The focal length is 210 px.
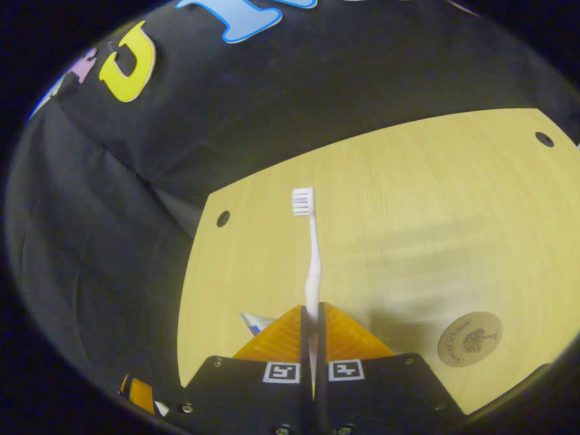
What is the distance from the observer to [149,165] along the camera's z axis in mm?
586

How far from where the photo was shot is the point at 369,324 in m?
0.23

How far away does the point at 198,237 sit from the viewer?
621 mm

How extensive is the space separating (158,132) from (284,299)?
0.57 metres

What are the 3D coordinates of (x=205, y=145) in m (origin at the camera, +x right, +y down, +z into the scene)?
(-0.227, -0.222, 0.508)

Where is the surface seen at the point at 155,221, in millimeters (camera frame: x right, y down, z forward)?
(-639, 2, 855)

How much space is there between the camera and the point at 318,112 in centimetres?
39.6

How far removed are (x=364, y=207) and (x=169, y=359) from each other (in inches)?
37.98

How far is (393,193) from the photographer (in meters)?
0.32

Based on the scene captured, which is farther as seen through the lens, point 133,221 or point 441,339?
point 133,221

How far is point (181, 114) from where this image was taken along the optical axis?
0.40 meters

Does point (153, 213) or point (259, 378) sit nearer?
point (259, 378)

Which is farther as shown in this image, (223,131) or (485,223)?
(223,131)

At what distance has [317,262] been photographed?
141 millimetres

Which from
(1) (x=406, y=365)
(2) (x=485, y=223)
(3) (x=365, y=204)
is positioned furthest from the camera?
(3) (x=365, y=204)

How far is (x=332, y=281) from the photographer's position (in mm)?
294

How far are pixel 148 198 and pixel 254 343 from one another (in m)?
0.91

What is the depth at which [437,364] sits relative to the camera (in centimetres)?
14.0

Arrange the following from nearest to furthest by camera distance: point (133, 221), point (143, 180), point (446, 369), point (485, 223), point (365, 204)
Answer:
1. point (446, 369)
2. point (485, 223)
3. point (365, 204)
4. point (143, 180)
5. point (133, 221)

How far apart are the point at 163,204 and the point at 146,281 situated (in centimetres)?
39.6

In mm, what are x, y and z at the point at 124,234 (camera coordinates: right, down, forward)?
(-763, 62, 743)

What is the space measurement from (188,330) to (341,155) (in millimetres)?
615

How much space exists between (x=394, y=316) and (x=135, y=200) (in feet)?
3.24
